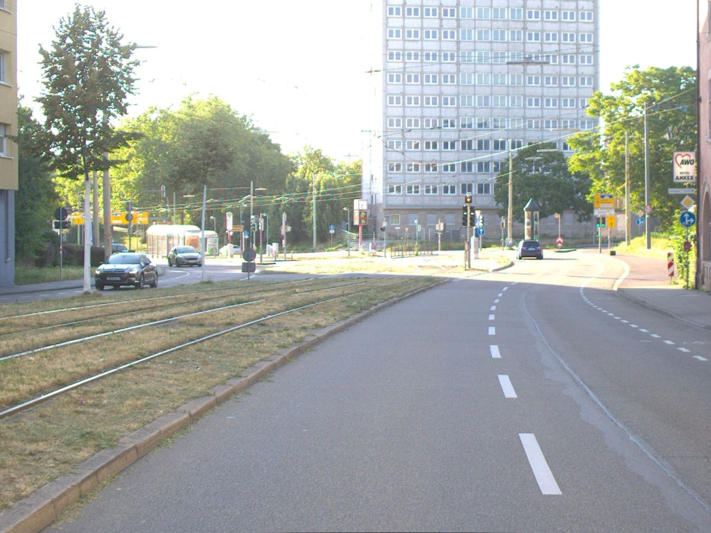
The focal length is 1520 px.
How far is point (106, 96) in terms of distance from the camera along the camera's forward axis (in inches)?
1621

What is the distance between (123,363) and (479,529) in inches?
365

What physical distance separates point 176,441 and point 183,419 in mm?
918

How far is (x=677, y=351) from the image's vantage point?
2361 centimetres

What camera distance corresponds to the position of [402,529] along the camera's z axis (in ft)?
26.9

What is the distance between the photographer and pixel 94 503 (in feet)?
28.8

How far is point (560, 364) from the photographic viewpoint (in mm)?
20487

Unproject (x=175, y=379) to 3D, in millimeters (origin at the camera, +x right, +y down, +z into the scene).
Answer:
(-1828, 1135, 15488)

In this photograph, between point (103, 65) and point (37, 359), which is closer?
point (37, 359)

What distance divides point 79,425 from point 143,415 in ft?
2.87

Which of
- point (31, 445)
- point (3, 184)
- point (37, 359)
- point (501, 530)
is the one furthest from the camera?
point (3, 184)

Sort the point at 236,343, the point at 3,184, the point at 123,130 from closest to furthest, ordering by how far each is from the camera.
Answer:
the point at 236,343
the point at 123,130
the point at 3,184

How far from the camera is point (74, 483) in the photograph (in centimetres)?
892

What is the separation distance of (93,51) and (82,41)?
2.32ft

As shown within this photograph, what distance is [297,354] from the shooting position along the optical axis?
19.8 metres

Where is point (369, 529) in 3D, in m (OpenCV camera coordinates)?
(0.07, 1.41, 8.21)

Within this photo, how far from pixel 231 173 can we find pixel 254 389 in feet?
139

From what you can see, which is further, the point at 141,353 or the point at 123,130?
the point at 123,130

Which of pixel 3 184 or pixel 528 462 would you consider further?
pixel 3 184

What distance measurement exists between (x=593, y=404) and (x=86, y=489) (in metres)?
7.26

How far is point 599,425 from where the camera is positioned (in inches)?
518

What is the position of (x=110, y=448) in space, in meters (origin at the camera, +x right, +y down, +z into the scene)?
(-1.64, 1.22, 10.26)

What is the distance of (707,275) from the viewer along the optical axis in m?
57.9
